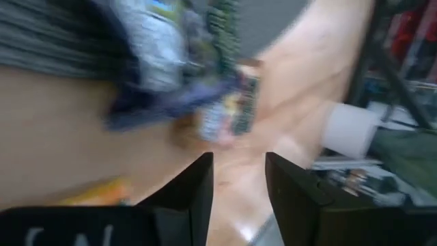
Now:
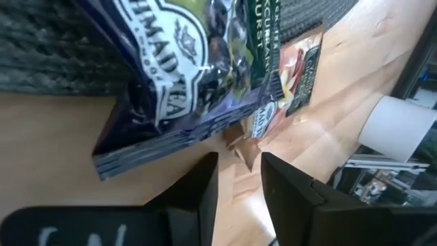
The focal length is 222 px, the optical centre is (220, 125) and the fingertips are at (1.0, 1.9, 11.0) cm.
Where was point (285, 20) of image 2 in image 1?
[240, 33]
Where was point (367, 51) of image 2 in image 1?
[313, 62]
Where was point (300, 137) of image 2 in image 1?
[258, 142]
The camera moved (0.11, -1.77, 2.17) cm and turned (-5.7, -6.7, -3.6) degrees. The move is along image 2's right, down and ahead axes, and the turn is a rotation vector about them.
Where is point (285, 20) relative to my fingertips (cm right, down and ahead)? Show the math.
Same point in image 1: (240, 33)
Lens distortion: small, but the point shifts too little to triangulate reliably
Depth ≈ 9.7 cm
Right of the camera = (x − centre x) × depth / focal length = (285 − 220) × 9.7 / 222 = 2.8 cm
Down from the camera = (y − centre y) × depth / focal length = (20 − 125) × 9.7 / 222 = -4.6 cm
From the fingertips = (right, down, depth) − fingertips = (2.8, -4.6, 9.7) − (1.0, 1.9, 11.0) = (1.8, -6.5, -1.3) cm
Between the fingers? no
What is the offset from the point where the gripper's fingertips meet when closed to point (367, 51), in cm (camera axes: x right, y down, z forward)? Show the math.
Same point in image 1: (313, 62)
Lens distortion: small, but the point shifts too little to triangulate reliably
Depth ≈ 20.1 cm
Right of the camera ≈ 13.5 cm
Down from the camera ≈ -6.7 cm
From the fingertips = (right, down, depth) − fingertips = (13.5, -6.7, 20.1) − (1.0, 1.9, 11.0) = (12.5, -8.6, 9.1) cm
Between the fingers? no
